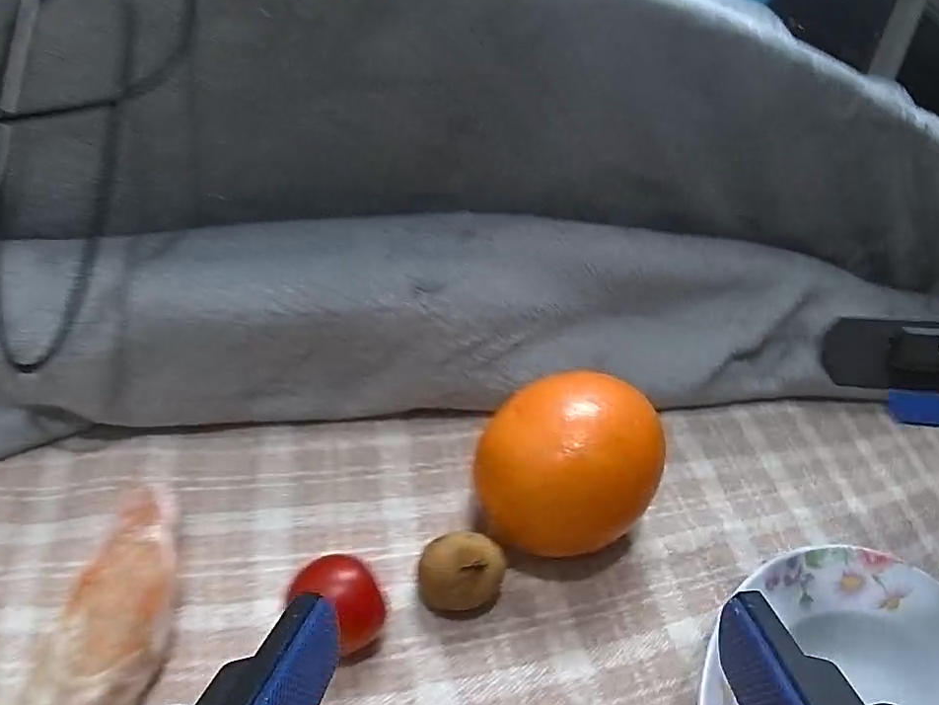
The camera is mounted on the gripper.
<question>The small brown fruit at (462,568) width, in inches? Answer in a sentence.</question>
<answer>The real-world width of the small brown fruit at (462,568) is close to 1.1 inches.</answer>
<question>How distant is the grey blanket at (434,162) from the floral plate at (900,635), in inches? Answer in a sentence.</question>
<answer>The real-world distance between the floral plate at (900,635) and the grey blanket at (434,162) is approximately 11.2 inches.</answer>
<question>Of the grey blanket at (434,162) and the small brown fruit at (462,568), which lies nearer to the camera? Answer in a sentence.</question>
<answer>Comparing the grey blanket at (434,162) and the small brown fruit at (462,568), the smaller distance from the camera belongs to the small brown fruit.</answer>
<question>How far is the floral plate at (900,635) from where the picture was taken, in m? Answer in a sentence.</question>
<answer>The depth of the floral plate at (900,635) is 0.217 metres.</answer>
